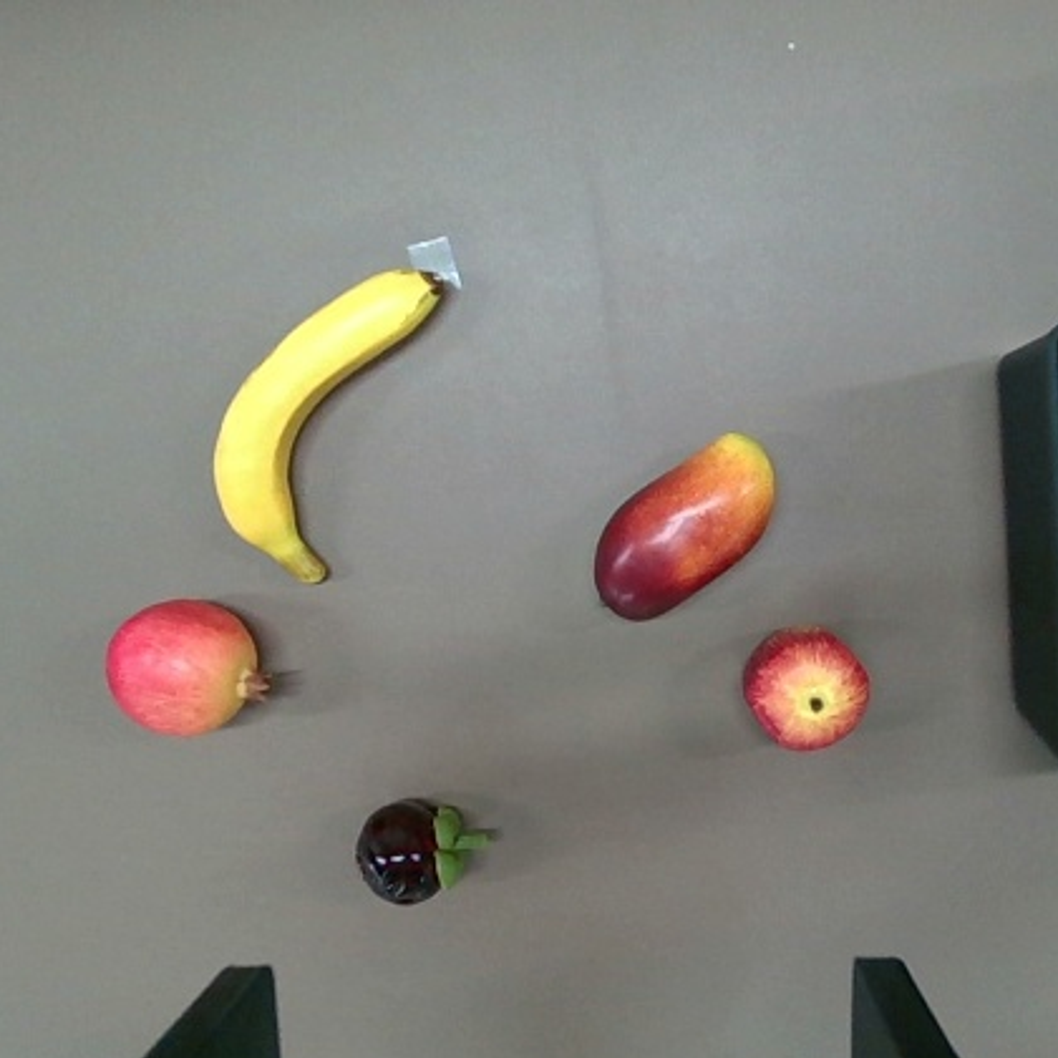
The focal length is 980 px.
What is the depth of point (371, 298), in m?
0.520
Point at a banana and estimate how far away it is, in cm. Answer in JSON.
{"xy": [386, 308], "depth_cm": 52.1}
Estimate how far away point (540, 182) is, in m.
0.536
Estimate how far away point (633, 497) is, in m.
0.543
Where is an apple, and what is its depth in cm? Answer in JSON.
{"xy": [807, 686], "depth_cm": 53.6}
